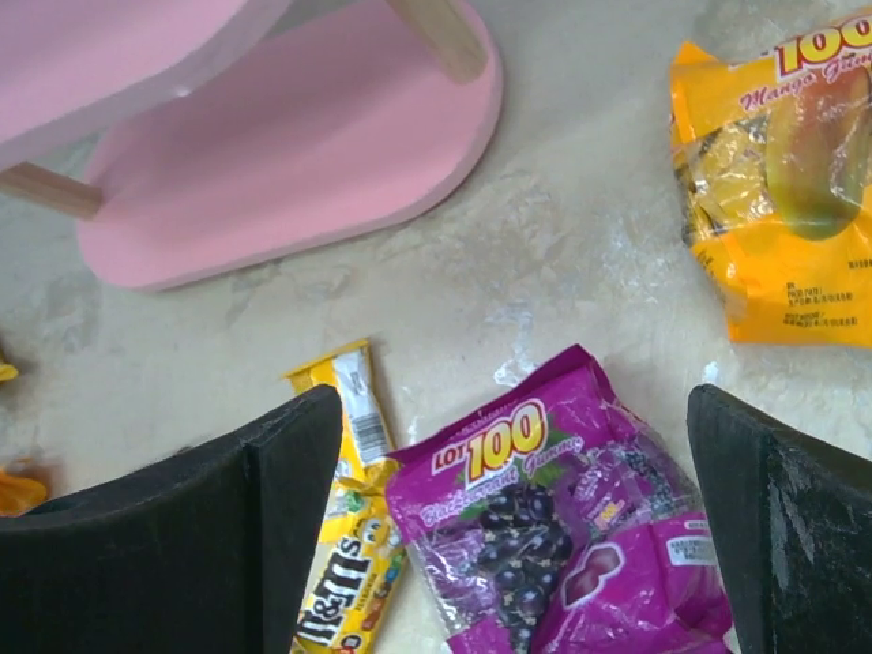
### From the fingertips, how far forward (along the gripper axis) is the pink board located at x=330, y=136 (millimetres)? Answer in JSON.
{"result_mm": 290}

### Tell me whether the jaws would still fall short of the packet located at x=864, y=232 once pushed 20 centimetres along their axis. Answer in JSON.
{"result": false}

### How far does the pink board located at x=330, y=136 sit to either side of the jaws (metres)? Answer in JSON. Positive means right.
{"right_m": -0.133}

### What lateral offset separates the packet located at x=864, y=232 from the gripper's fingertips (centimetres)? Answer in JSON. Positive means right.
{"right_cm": 15.3}

